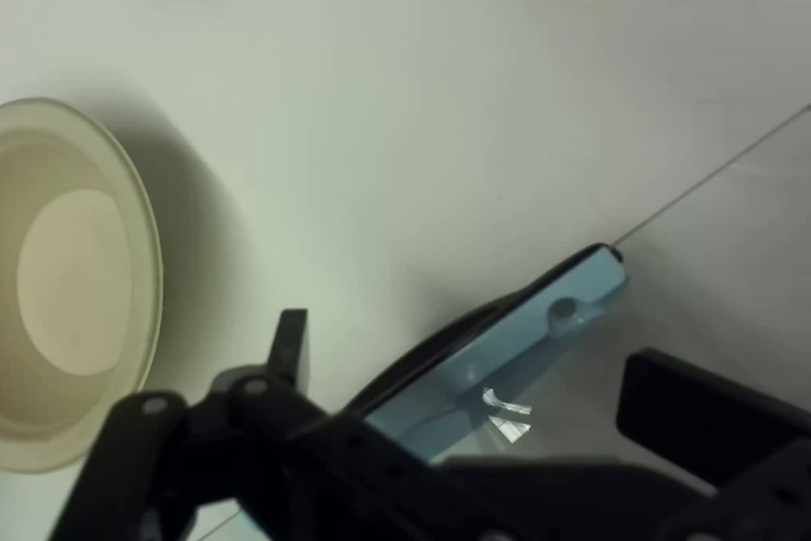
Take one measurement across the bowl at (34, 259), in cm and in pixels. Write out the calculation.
Physical size ≈ 15.6 cm
Edge pixels: (32, 99), (32, 471)
Size in the image = 471 − 99 = 372 px
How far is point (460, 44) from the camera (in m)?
0.207
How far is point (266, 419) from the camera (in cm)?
10.6
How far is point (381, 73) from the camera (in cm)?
21.9
